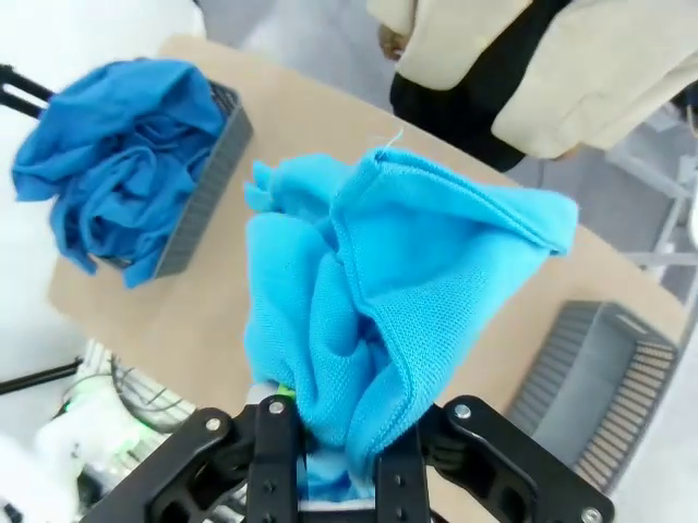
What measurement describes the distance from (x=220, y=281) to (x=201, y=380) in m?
0.176

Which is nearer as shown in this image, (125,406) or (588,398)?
(588,398)

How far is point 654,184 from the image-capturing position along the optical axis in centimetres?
144.3

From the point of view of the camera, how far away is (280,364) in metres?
0.123

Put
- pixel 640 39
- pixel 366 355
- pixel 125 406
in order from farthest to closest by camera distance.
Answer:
1. pixel 125 406
2. pixel 640 39
3. pixel 366 355

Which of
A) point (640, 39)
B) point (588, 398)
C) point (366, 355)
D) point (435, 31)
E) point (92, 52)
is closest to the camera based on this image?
point (366, 355)

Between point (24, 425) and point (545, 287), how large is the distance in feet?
5.609

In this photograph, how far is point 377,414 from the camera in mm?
101

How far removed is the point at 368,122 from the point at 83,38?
90.2 centimetres

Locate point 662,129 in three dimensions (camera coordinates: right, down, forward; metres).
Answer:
(1.505, -0.678, 1.380)

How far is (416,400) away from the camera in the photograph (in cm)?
9.8

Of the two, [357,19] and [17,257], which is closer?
[17,257]

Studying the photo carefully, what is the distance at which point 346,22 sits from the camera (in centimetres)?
147.3

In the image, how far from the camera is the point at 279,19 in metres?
1.482

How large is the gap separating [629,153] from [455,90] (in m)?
1.321

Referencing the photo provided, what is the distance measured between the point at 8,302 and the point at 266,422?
1156mm

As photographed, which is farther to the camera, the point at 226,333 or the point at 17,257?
the point at 17,257

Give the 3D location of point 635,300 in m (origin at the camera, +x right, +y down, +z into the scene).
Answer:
(0.544, 0.057, 0.612)

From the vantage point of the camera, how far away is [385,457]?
0.312 ft

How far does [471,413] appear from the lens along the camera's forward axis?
4.10 inches

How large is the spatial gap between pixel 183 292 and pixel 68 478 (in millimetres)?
398

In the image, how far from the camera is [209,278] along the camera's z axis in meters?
0.626

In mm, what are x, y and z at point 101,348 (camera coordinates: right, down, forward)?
(-569, 179, 780)
